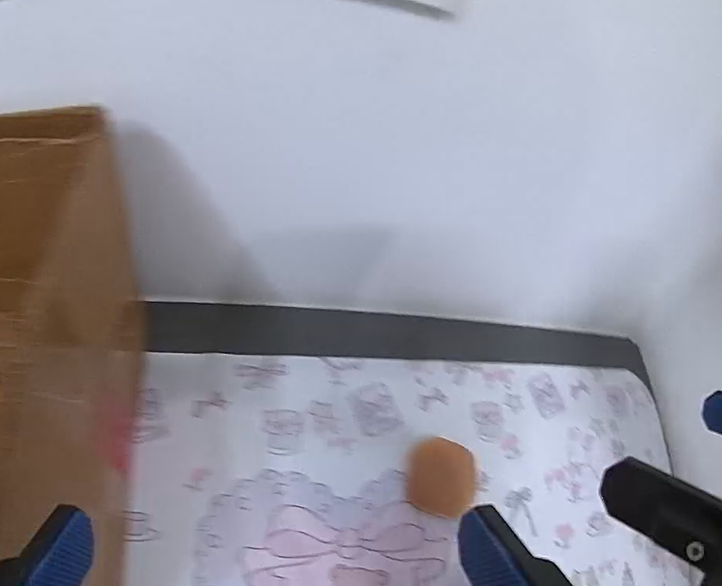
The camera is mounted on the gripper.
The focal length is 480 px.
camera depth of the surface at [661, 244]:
39 cm
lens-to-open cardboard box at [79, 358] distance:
17 cm
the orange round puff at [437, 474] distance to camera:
34 cm
